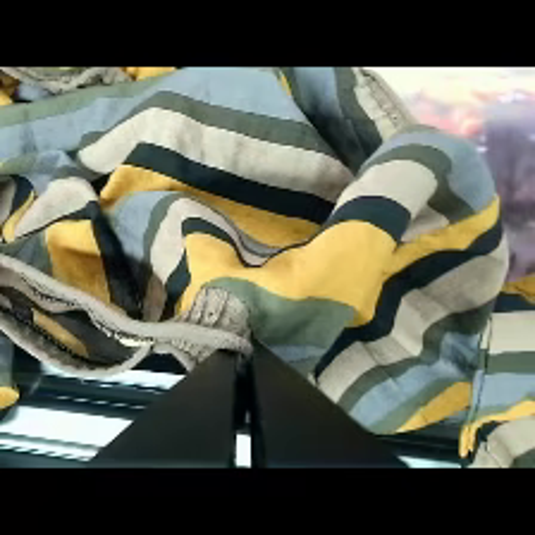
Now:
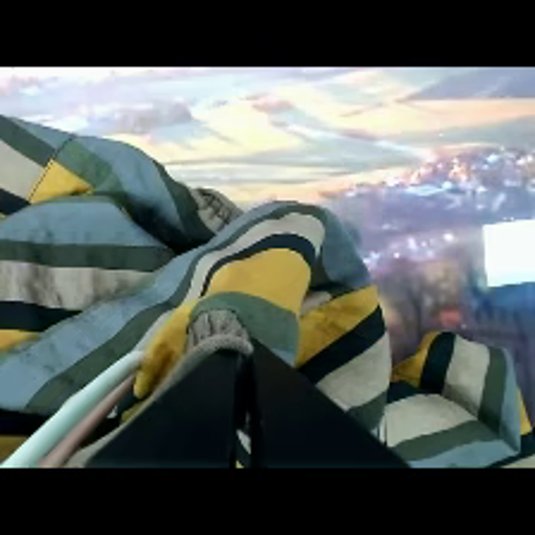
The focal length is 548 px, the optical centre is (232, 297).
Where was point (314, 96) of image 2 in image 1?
out of view
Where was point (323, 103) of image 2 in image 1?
out of view
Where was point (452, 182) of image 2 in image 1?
out of view
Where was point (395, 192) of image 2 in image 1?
out of view
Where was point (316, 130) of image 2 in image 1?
out of view
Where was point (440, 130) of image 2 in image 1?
out of view
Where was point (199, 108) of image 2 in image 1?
out of view
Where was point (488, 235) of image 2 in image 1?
out of view
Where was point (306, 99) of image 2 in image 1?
out of view
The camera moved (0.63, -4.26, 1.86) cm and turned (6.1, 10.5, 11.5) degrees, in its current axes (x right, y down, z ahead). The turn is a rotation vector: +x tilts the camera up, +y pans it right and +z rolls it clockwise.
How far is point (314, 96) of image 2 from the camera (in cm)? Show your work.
Same point in image 1: out of view, so can't triangulate
Depth by eye ≈ 37.7 cm
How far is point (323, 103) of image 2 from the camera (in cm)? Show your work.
Same point in image 1: out of view, so can't triangulate
Depth by eye ≈ 37.8 cm
